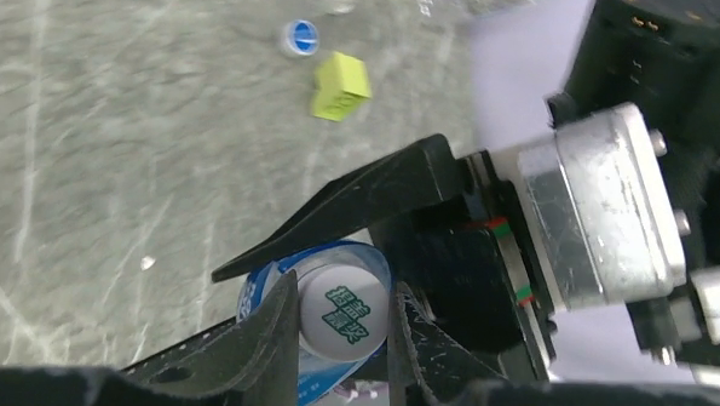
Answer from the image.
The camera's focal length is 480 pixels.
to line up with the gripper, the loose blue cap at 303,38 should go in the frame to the right.
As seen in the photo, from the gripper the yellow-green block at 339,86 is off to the left.
